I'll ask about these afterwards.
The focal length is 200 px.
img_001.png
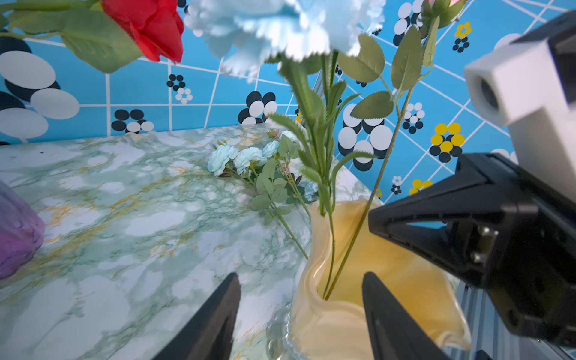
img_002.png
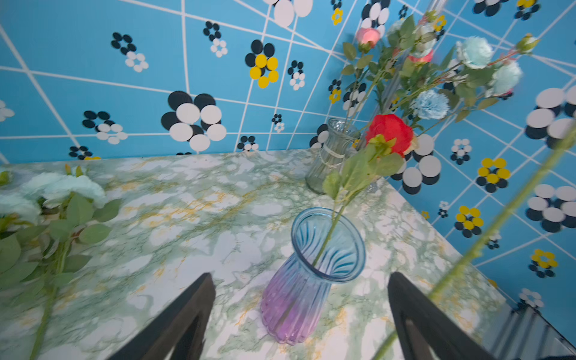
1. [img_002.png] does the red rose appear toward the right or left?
Right.
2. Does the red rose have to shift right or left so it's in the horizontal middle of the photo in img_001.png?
Right.
